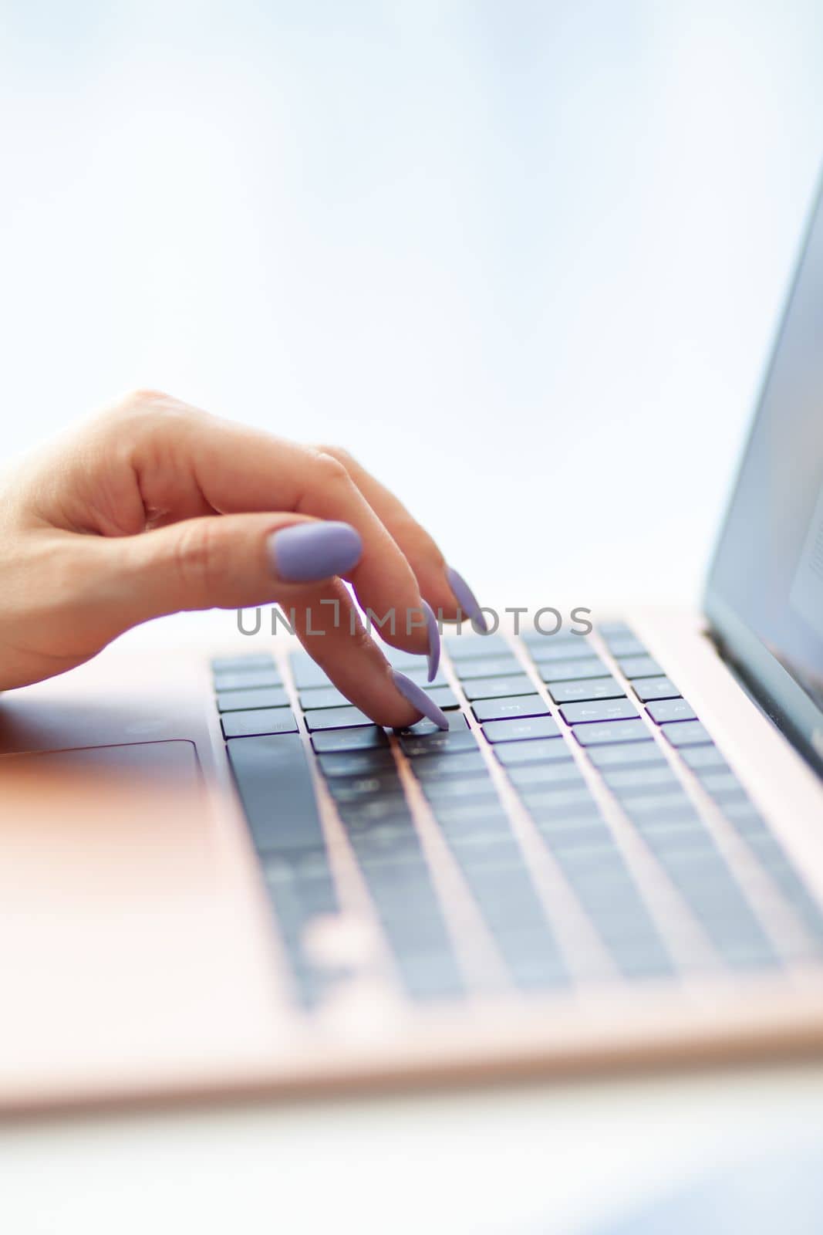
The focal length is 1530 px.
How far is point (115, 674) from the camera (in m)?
0.505
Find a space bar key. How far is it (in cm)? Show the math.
Position in the image: (277, 792)
Opposite edges: (257, 738), (296, 847)
Apparent size = √((296 - 257)² + (847 - 738)²) = 116 px
Real size ≈ 3.3 cm
Distance = focal length × real size / apparent size = 1530 × 3.3 / 116 = 43.5 cm
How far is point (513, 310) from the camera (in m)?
0.662
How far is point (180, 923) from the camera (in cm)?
37.7
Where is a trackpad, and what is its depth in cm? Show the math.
Position in the image: (126, 761)
Opposite edges: (8, 756), (197, 763)
Apparent size = √((197 - 8)² + (763 - 756)²) = 189 px
Real size ≈ 5.6 cm
Distance = focal length × real size / apparent size = 1530 × 5.6 / 189 = 45.3 cm
